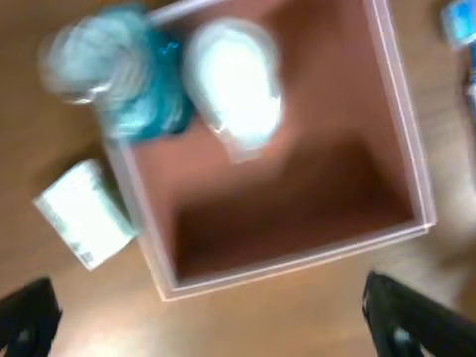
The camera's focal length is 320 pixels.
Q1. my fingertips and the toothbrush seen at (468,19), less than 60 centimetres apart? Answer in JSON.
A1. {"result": true}

